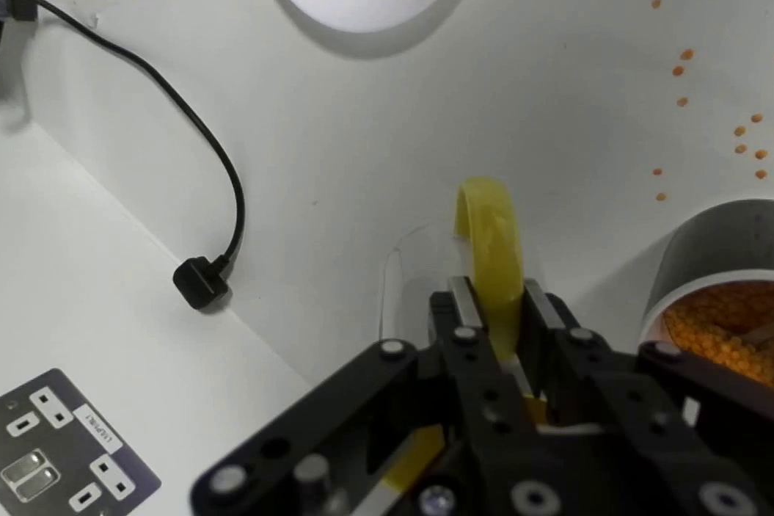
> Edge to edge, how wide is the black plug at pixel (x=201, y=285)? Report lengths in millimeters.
Around 58 mm
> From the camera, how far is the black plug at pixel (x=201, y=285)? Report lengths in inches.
Around 20.0 in
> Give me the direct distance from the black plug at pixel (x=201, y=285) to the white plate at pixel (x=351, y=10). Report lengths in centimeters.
Around 30.9 cm
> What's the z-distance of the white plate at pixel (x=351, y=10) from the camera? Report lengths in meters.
Around 0.335 m
